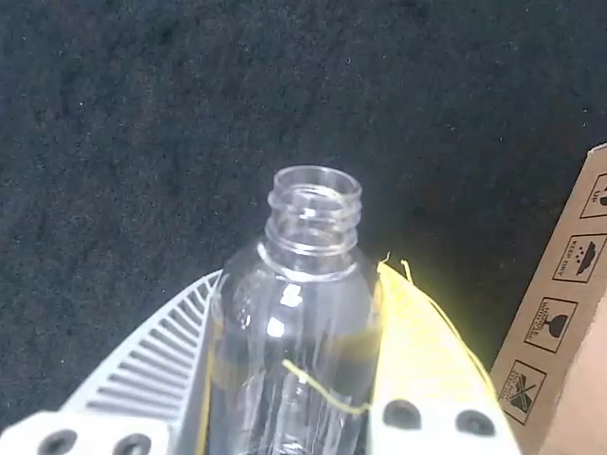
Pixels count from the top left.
Which is farther from the spot the photo was taken from, the spot at (x=458, y=354) or the spot at (x=556, y=318)? The spot at (x=556, y=318).
I'd like to know which is nearer the camera: the spot at (x=109, y=345) or the spot at (x=599, y=377). The spot at (x=599, y=377).
Let me know the depth of the spot at (x=332, y=74). Approximately 21.1 cm.
How far is the spot at (x=556, y=318) located from the spot at (x=343, y=164)? Approximately 11.2 cm.
How much distance separates the camera from the spot at (x=106, y=133)? Approximately 20.5 cm.
